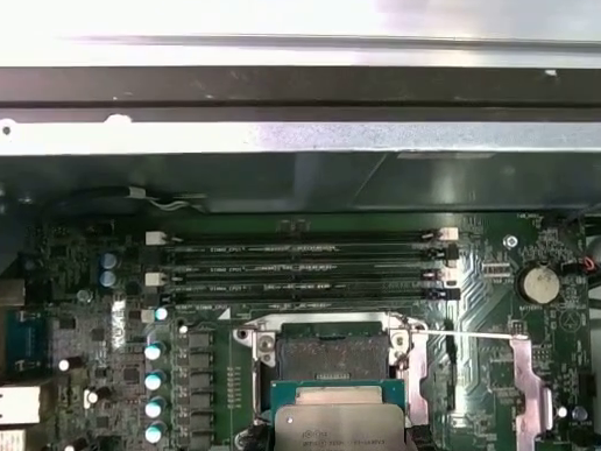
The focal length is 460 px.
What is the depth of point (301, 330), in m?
0.243
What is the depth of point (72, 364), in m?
0.230
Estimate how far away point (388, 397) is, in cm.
15.6
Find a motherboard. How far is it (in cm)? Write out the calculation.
Position in the image: (162, 328)
Endpoints: (9, 365), (590, 348)
Size in pixels = √((590 − 9)² + (365 − 348)²) = 581 px
True size ≈ 30.4 cm
Depth = focal length × true size / size in pixels = 460 × 30.4 / 581 = 24.1 cm
